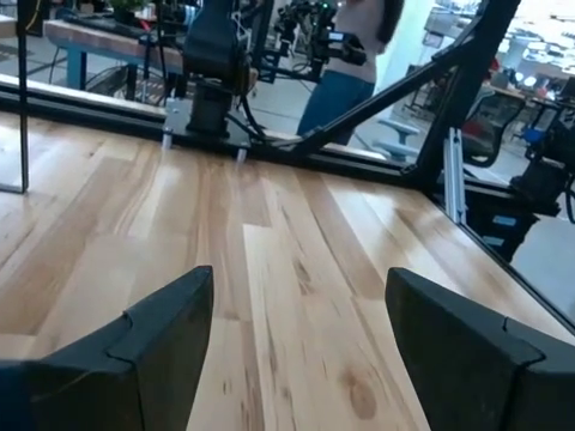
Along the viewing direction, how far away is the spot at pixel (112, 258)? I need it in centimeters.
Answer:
Approx. 30.0cm
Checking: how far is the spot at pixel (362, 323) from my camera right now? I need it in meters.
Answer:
Approx. 0.312m
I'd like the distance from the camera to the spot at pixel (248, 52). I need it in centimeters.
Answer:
Approx. 54.0cm
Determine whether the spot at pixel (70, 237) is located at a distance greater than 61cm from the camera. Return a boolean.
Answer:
False
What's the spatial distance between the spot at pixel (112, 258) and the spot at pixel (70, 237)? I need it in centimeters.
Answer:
Approx. 4.3cm
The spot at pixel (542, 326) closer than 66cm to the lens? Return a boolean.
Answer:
True
